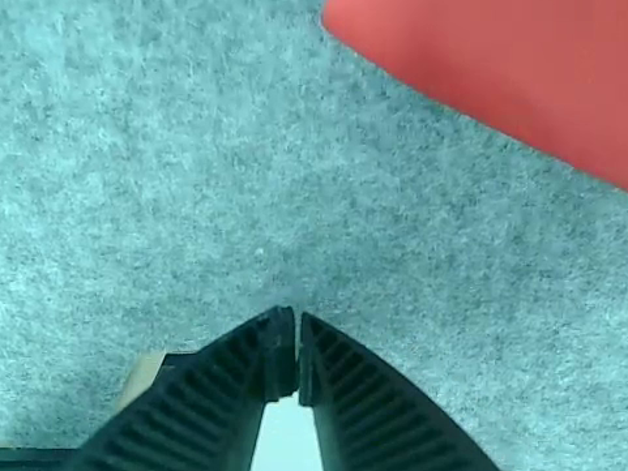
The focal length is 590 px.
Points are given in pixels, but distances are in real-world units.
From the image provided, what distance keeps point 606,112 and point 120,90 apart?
0.140m

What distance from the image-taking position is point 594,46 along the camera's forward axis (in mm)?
138

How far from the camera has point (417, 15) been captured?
0.139 meters

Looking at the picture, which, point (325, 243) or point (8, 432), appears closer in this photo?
point (325, 243)

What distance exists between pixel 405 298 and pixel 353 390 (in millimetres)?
112

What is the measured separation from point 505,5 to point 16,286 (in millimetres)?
193

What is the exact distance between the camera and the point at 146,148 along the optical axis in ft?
0.635

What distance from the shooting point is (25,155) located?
198 millimetres

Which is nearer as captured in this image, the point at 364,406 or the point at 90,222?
the point at 364,406

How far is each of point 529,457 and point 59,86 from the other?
231 mm

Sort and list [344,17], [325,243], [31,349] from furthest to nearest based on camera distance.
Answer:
[31,349]
[325,243]
[344,17]

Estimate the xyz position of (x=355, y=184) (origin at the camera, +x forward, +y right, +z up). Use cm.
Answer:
(19.5, 1.4, 1.7)

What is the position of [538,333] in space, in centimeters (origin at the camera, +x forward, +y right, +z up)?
(21.9, 8.5, -3.7)

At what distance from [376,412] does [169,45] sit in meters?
0.128

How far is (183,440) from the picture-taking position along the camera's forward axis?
0.304 feet

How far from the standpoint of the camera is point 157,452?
3.52 inches

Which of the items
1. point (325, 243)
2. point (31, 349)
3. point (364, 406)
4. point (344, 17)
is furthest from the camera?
point (31, 349)

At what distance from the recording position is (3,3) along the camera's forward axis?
175mm

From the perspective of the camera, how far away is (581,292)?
8.25 inches

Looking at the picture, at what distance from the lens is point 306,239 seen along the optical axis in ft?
0.676

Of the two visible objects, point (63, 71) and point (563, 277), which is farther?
point (563, 277)

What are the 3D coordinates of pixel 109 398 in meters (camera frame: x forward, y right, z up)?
(0.246, -0.084, -0.067)

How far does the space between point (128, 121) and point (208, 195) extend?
0.034 m
